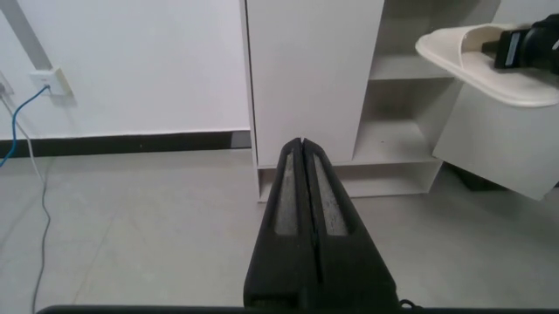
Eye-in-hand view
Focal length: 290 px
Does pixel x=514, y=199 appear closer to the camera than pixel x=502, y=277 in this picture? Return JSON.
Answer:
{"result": false}
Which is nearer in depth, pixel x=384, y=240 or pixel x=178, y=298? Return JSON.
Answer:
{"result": "pixel x=178, y=298"}
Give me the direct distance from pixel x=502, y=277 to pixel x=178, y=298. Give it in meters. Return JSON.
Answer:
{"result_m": 0.789}
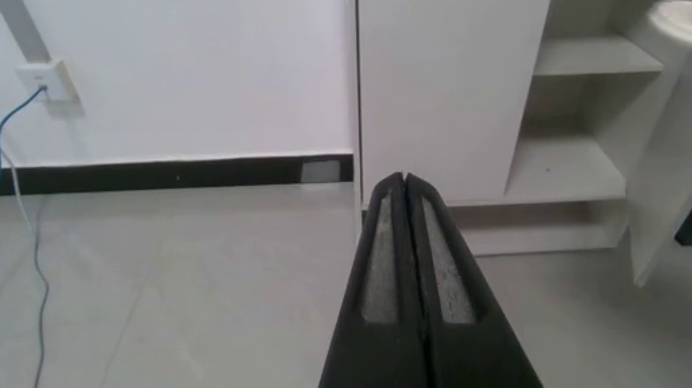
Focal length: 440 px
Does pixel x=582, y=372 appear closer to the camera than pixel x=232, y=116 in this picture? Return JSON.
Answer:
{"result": true}
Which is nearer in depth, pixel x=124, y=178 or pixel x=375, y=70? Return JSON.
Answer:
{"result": "pixel x=375, y=70"}
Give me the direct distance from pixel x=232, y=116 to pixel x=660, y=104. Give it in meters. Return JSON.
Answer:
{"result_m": 0.799}
